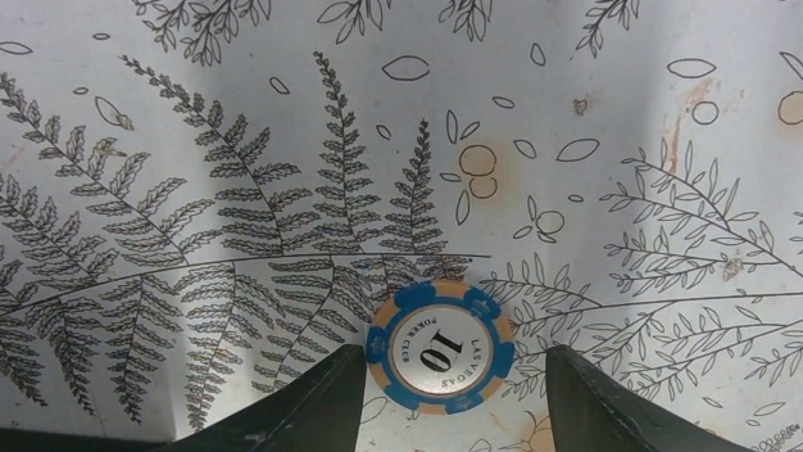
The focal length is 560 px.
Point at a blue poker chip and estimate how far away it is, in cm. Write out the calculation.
Location: (438, 347)
Edges: (366, 347), (513, 347)
Size in pixels = 513 - 366 = 147 px
Actual size ≈ 4.0 cm
Depth = focal length * actual size / size in pixels = 560 * 4.0 / 147 = 15.2 cm
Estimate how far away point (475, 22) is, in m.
0.124
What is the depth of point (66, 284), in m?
0.142
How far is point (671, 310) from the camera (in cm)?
15.2
